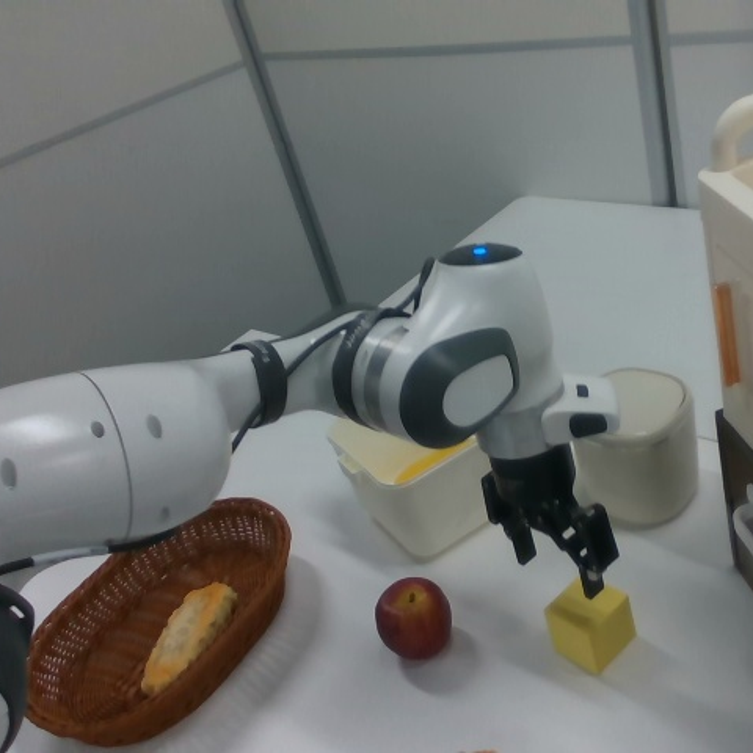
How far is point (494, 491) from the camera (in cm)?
92.7
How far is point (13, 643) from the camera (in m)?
0.501
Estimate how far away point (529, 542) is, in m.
0.960
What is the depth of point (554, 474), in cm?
84.1
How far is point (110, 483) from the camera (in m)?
0.546
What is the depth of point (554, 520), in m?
0.870
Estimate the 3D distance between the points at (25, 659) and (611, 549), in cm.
50.2
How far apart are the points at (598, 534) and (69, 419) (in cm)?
46.9
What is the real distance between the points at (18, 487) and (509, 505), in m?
0.525
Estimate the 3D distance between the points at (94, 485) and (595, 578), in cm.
48.4
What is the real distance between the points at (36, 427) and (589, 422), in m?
0.439
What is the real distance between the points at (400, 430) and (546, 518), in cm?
20.7
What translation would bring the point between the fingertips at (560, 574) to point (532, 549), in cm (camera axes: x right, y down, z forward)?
-2.6, -1.9, 3.2
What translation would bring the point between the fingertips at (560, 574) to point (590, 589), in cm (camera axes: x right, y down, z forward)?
2.5, 0.4, -4.4
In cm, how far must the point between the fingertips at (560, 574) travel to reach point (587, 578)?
5.6
